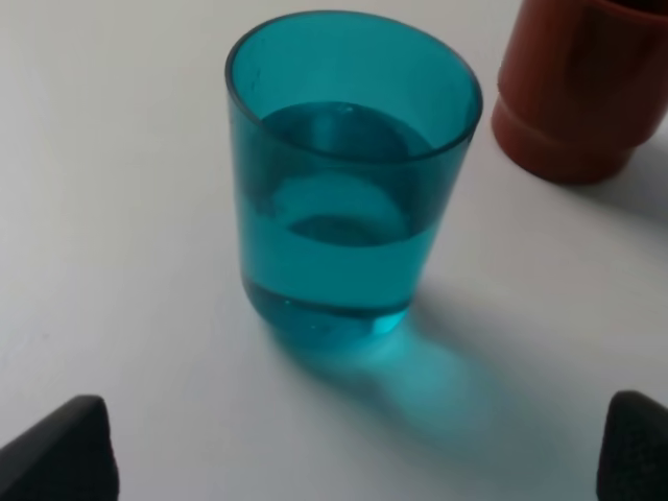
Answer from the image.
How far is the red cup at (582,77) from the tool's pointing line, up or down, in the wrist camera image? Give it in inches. up by 1.5 in
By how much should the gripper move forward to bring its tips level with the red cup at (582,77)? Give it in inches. approximately 6.6 in
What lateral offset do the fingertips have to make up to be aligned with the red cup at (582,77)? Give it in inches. right by 4.1 in
